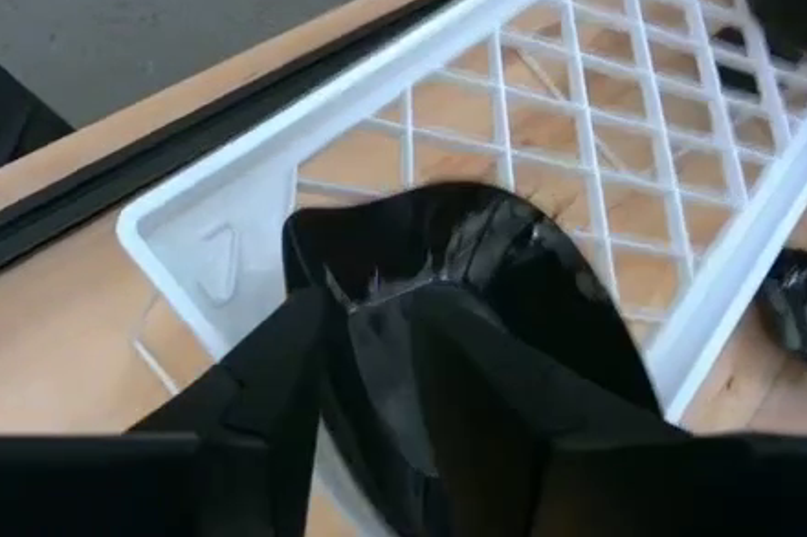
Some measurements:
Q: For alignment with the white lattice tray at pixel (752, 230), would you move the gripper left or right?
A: right
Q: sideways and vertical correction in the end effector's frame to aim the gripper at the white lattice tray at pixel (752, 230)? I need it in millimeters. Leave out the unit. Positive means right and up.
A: (154, -25)
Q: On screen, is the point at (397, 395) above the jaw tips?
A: no
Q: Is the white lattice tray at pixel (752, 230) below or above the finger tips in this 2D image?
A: above
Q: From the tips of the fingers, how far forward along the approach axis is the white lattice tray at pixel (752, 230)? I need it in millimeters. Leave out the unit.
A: 111
